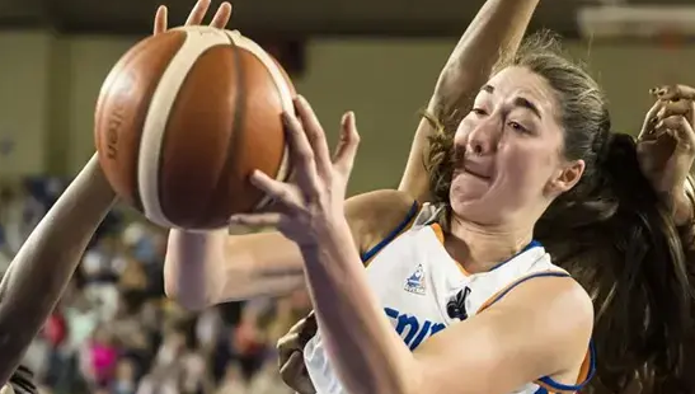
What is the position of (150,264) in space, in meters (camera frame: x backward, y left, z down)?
(-13.39, 1.71, 0.59)

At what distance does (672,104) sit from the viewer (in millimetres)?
3042

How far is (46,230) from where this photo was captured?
268 cm

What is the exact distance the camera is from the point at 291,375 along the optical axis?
2.93 meters

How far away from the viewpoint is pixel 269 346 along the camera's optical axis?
11700 millimetres

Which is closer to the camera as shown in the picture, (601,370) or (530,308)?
(530,308)

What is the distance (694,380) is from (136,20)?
520 inches

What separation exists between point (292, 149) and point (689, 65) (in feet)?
45.1

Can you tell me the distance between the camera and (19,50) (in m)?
15.9

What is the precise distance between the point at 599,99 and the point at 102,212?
925 mm

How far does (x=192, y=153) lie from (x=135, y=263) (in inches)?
441

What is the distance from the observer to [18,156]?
15.9 m

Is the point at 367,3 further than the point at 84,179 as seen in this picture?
Yes

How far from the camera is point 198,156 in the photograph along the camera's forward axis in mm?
2026

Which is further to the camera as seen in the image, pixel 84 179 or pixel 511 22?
pixel 511 22

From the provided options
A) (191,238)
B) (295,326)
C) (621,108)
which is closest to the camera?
(191,238)

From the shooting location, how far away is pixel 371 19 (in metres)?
15.7

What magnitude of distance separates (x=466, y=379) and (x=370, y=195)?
561 millimetres

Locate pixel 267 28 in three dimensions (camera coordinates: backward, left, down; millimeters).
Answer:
(-15482, 805, -1698)

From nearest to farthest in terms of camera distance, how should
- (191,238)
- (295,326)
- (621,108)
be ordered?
(191,238) < (295,326) < (621,108)

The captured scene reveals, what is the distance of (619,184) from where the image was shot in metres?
3.12

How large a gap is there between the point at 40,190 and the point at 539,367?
13138 mm

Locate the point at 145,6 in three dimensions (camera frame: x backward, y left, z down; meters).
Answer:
(-15.84, 2.07, -1.95)
